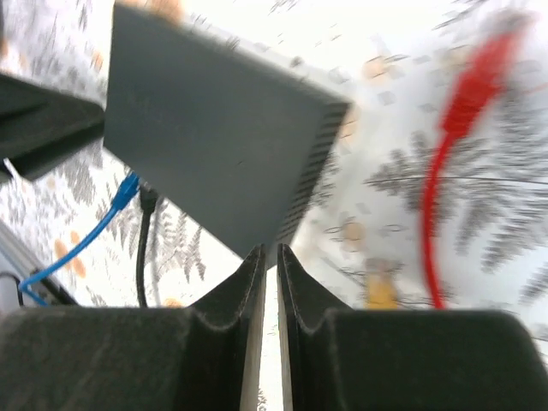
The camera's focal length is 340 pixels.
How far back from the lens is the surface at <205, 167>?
About 0.190 m.
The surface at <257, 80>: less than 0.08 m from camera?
No.
